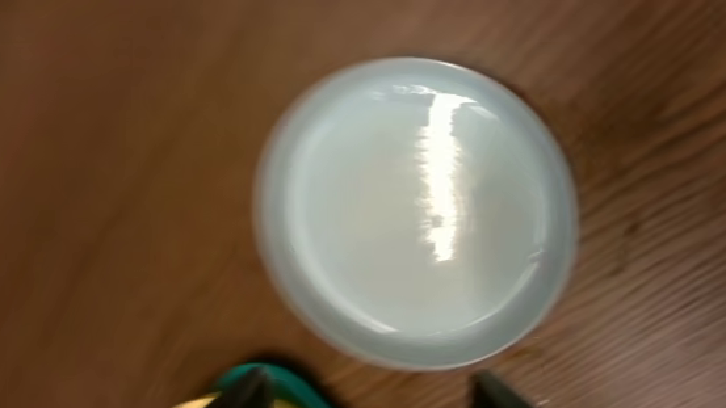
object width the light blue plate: 21 centimeters.
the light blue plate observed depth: 26 centimeters.
